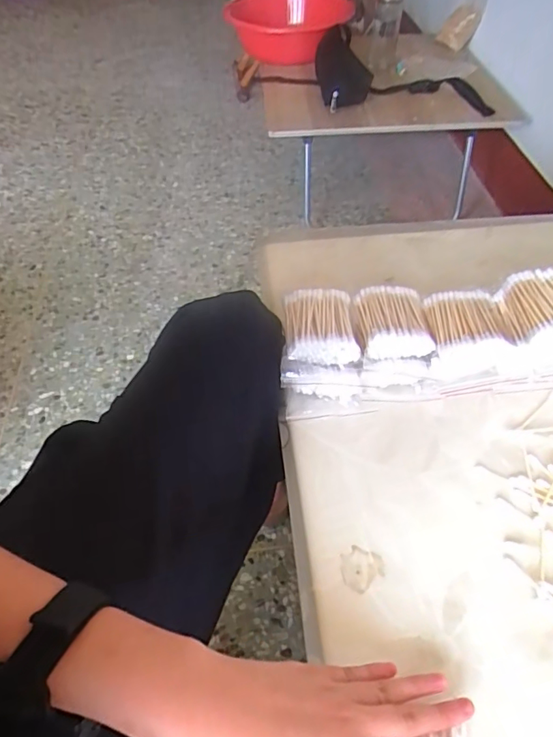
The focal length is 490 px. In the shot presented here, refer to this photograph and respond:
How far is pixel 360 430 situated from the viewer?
0.415 metres

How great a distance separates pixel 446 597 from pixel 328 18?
1.683 meters

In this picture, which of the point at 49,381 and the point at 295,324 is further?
the point at 49,381

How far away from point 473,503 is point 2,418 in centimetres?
87.2

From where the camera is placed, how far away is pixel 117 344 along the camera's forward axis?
1062mm

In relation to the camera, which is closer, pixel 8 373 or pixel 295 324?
pixel 295 324

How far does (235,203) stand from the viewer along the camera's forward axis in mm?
1390

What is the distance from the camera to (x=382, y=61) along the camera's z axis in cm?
130.9

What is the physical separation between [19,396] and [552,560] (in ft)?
3.098

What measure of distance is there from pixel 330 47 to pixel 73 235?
811 millimetres

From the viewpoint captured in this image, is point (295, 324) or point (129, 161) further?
point (129, 161)

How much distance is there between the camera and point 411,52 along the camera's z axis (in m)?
1.329

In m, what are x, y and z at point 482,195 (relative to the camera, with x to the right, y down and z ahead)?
(0.579, -0.486, 1.388)

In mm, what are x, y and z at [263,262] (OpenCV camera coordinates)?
(-16, -128, 596)

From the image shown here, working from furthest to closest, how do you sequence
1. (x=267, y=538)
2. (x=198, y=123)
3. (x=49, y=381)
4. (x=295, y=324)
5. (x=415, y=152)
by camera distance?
(x=198, y=123)
(x=415, y=152)
(x=49, y=381)
(x=267, y=538)
(x=295, y=324)

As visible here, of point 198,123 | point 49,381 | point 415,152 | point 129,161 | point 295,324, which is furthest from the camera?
point 198,123

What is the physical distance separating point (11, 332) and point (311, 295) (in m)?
0.900

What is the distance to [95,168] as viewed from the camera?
154.3 centimetres

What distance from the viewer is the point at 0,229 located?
4.471 feet

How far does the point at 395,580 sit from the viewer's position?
13.79 inches

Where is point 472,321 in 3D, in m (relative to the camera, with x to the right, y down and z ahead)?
(0.170, -0.041, 0.430)

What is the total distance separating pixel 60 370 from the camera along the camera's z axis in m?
1.015

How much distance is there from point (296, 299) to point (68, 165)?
4.672 feet
